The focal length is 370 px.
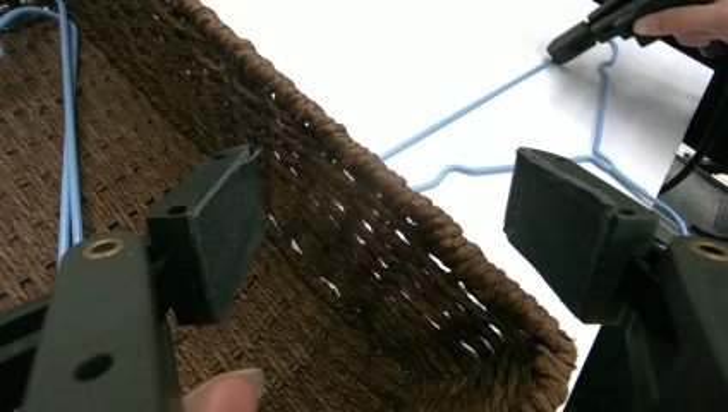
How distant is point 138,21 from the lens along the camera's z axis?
187mm

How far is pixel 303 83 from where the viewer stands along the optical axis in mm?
300

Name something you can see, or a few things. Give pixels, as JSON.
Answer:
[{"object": "loose hanger", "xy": [481, 103]}]

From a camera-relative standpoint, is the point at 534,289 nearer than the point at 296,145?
No

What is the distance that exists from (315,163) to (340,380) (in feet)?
0.38

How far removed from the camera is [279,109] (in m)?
0.14

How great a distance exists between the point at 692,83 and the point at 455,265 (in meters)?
0.52

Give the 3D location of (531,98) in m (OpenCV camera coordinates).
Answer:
(0.161, -0.104, 0.357)

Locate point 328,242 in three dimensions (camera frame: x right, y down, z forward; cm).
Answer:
(-1.7, 1.7, 17.6)

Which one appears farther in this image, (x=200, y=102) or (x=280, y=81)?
(x=200, y=102)

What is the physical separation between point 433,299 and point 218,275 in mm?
79

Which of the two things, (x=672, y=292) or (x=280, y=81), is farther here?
(x=280, y=81)

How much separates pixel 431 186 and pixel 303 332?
0.14 meters

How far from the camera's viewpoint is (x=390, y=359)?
0.20 meters

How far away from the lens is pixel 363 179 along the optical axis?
125mm

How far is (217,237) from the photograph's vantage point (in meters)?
0.08

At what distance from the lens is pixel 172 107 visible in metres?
0.23

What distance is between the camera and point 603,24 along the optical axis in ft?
1.16
